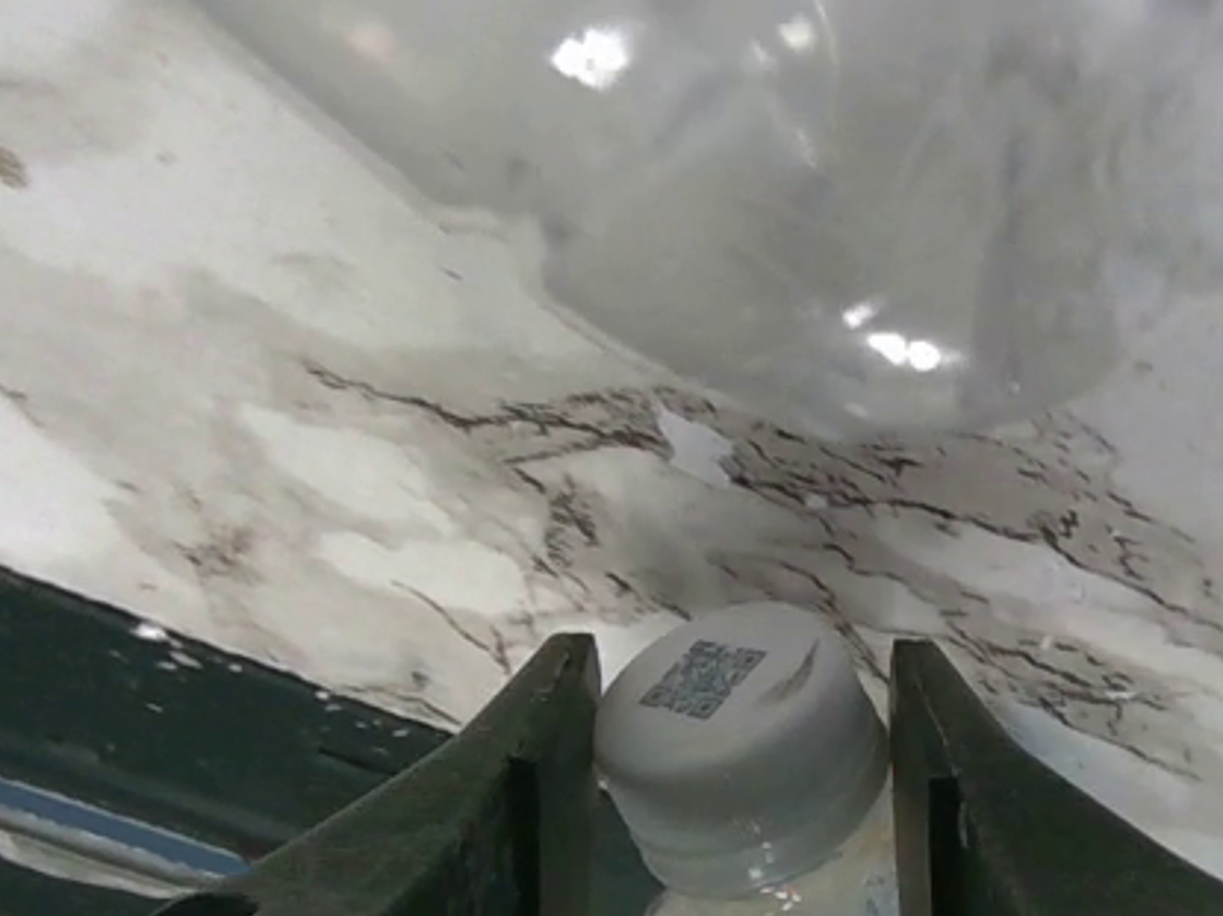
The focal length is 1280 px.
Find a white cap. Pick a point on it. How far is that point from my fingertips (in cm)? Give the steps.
Where the fingertips would meet: at (746, 661), depth ≈ 14.9 cm
White cap: at (738, 731), depth ≈ 13.1 cm
Forward = object depth - fingertip depth = 13.1 - 14.9 = -1.8 cm
Right of the fingertips ≈ 0.0 cm
Down from the fingertips ≈ 0.5 cm
Straight-line distance = sqrt(forward^2 + right^2 + down^2) = sqrt((-1.8)^2 + 0.0^2 + 0.5^2) = 1.9 cm
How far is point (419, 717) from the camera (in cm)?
18.9
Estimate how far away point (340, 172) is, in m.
0.124
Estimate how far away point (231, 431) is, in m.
0.151
